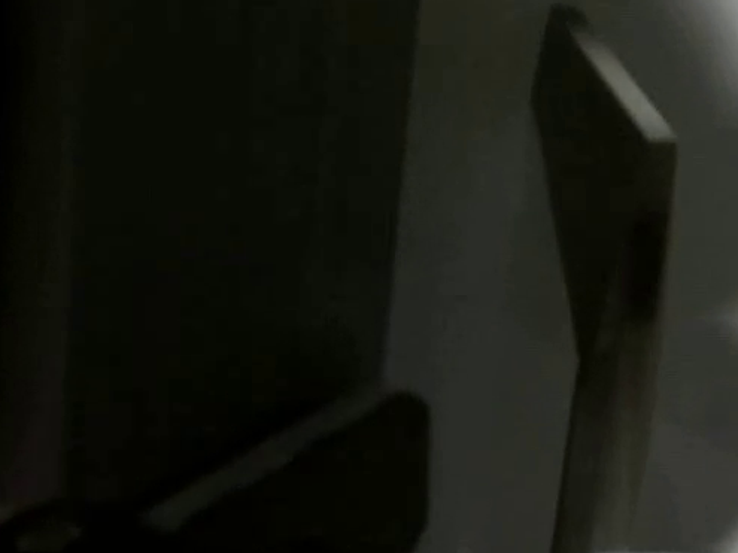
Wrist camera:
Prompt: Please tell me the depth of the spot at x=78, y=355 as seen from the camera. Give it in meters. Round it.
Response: About 0.12 m

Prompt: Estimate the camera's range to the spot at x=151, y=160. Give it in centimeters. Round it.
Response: About 12 cm

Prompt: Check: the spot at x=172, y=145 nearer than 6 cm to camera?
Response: No

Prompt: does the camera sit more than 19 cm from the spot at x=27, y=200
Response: No

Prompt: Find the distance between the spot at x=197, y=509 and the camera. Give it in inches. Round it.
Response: About 5 in

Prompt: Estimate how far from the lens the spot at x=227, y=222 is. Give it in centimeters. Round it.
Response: About 13 cm

